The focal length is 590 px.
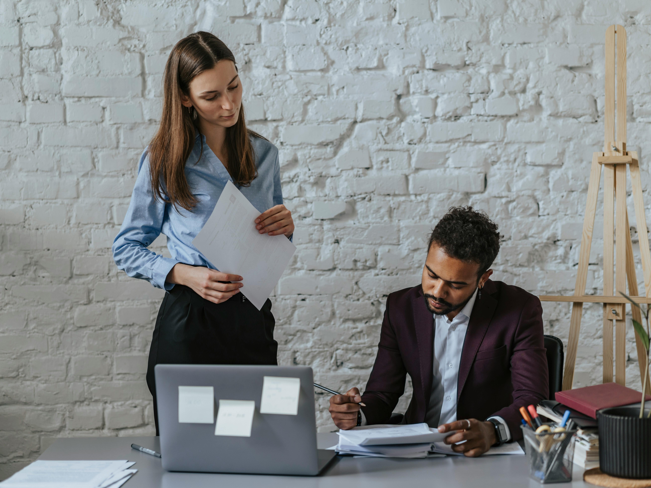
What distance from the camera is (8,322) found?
2.26m

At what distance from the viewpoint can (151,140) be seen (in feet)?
5.92

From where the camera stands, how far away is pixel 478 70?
7.59 feet

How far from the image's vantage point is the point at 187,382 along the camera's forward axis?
3.83 ft

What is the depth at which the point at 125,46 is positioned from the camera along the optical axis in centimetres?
225

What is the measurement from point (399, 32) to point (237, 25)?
631 millimetres

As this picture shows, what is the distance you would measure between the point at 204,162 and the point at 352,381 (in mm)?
1131

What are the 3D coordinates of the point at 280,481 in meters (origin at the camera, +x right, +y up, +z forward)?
(-0.09, -0.47, 1.17)

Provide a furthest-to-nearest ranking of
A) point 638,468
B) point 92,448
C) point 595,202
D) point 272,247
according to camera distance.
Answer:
1. point 595,202
2. point 272,247
3. point 92,448
4. point 638,468

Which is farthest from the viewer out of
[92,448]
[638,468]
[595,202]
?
[595,202]

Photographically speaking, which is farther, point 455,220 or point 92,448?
point 455,220

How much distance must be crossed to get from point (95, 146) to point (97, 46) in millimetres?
380

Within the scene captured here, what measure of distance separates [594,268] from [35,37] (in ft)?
7.73

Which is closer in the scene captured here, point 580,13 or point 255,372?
point 255,372

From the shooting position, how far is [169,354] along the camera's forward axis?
5.30ft

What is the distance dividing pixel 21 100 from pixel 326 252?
51.0 inches

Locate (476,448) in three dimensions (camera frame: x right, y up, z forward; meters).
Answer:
(0.33, -0.45, 1.29)

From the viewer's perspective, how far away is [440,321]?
1822 mm

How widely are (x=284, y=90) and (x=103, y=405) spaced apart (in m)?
1.43

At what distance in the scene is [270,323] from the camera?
1.77 m

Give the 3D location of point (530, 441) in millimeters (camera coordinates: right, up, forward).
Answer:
(406, -392, 1156)

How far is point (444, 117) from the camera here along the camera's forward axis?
2.32 metres
